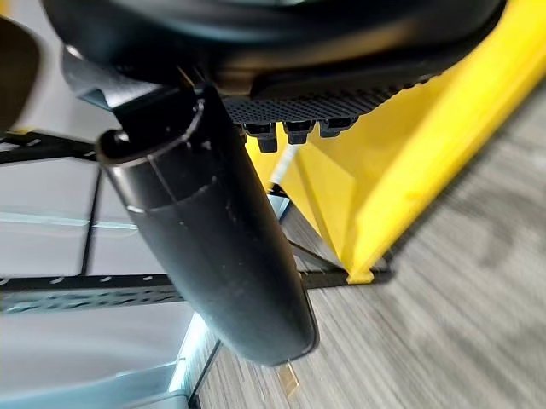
depth margin the spot at pixel 234,325 over the spot at pixel 183,37 = 3cm
the spot at pixel 169,245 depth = 6cm
camera distance difference the spot at pixel 404,365 vs the spot at pixel 248,340 = 53cm
